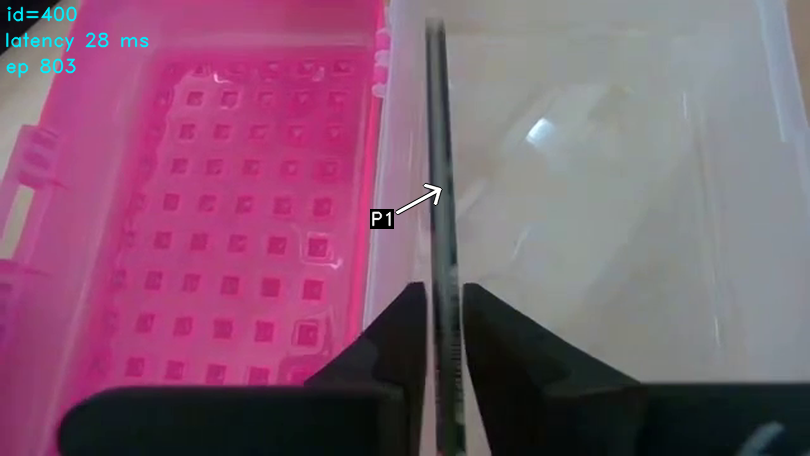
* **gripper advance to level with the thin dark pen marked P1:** 1.5 centimetres.
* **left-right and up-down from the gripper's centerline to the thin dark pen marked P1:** 0.1 centimetres to the left and 2.7 centimetres up.
